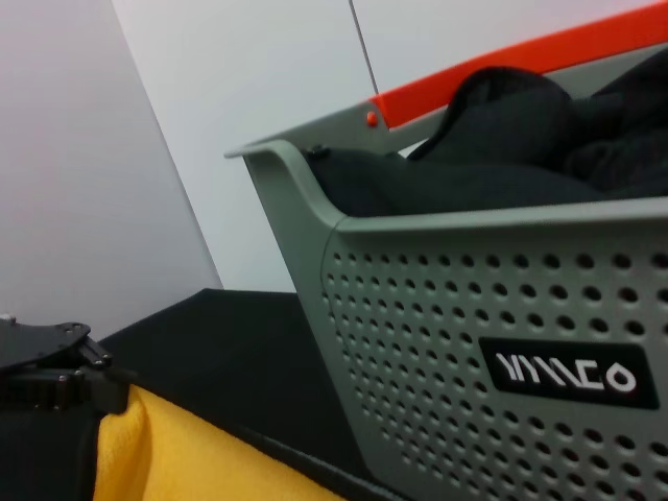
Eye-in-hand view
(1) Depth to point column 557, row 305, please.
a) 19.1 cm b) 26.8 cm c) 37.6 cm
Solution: a
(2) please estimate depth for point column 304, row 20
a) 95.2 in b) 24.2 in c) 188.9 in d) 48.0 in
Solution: b
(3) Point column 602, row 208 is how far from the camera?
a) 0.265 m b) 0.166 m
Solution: b
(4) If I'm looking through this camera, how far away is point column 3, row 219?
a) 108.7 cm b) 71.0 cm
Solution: b
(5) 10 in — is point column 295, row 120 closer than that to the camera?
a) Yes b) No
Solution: b
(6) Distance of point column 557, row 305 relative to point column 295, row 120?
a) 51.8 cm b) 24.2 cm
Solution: a
